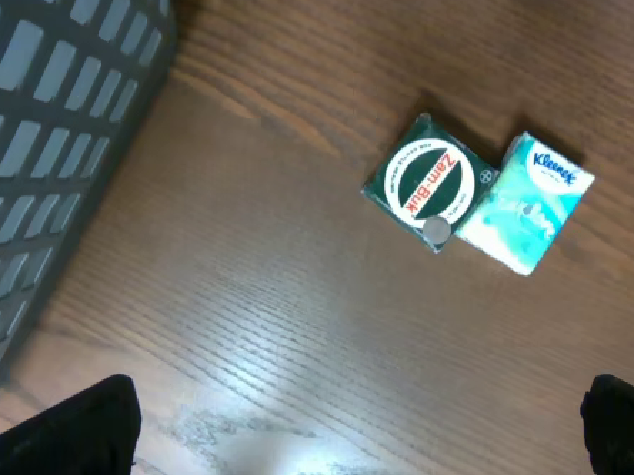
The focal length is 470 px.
The teal tissue pack, length end to end?
A) 5.9 inches B) 2.9 inches
Answer:
B
Is the teal tissue pack's width under 4 inches?
A) No B) Yes
Answer:
B
